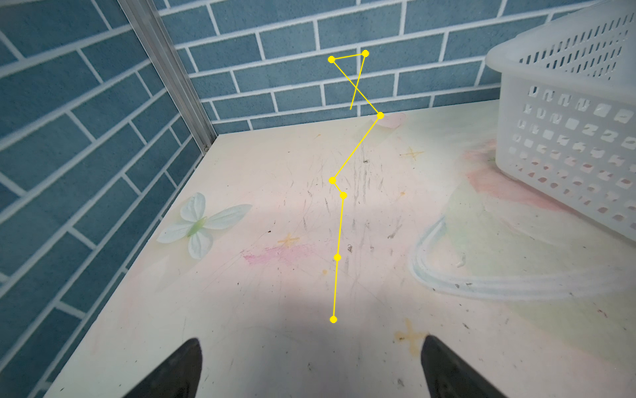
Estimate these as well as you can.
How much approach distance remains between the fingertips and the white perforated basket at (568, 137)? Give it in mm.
119

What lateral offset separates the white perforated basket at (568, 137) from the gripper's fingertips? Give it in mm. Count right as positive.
+202

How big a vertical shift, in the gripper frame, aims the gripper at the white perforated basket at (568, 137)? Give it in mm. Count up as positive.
+59

